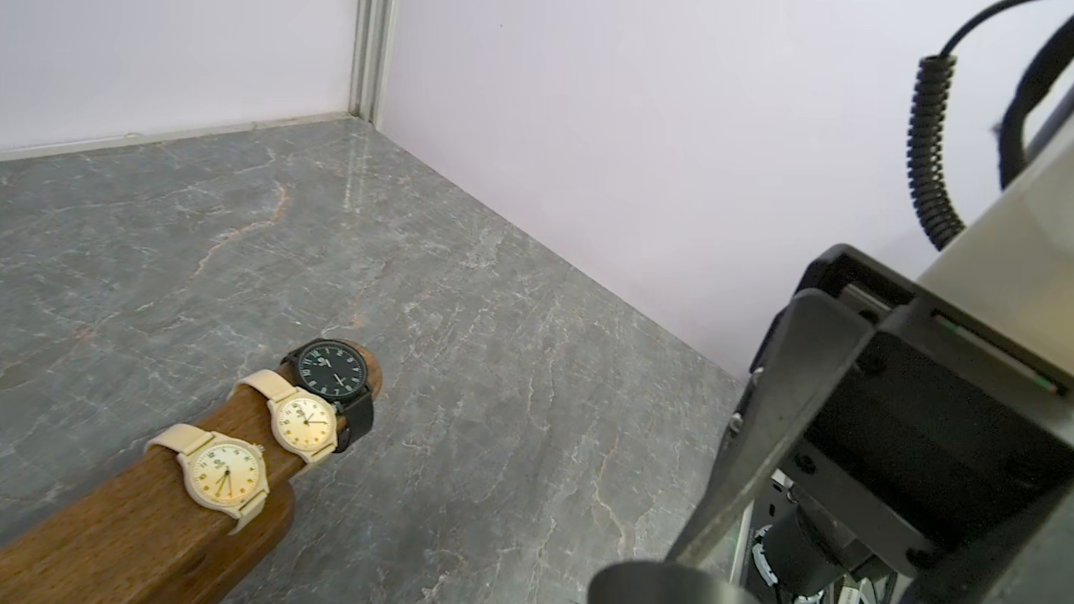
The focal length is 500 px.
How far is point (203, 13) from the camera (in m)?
0.54
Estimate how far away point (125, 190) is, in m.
0.46
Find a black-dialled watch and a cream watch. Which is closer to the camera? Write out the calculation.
Black-dialled watch: at (328, 362), depth: about 30.1 cm
Cream watch: at (303, 417), depth: about 27.3 cm
Comparison: 27.3 < 30.1
Closer: cream watch
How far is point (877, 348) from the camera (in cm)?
12.7
